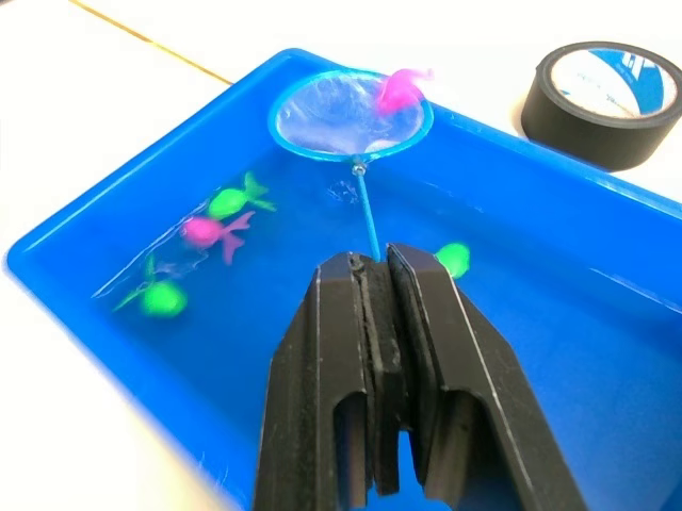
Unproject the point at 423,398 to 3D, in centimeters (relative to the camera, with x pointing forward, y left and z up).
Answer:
(6.0, -1.2, -2.1)

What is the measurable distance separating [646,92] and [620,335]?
18.6 centimetres

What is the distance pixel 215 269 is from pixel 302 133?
0.293 ft

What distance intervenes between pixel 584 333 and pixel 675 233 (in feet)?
0.193

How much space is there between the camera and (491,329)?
0.065m

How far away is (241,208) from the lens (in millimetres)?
247

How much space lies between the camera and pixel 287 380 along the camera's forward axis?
0.060 m

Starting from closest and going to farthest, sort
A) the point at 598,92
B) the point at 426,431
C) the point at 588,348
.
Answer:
the point at 426,431 → the point at 588,348 → the point at 598,92

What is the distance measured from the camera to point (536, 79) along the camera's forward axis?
27.9 centimetres

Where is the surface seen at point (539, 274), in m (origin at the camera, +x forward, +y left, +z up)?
(0.215, -0.103, -0.011)

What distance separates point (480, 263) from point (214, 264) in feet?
0.470

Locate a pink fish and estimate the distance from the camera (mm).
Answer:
(399, 91), 199 mm

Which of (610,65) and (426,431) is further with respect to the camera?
(610,65)

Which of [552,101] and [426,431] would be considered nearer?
[426,431]

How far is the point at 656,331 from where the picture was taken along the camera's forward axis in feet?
0.650

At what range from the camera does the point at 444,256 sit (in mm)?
218

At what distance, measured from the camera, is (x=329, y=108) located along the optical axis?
0.200 m

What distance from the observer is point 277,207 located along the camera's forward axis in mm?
246
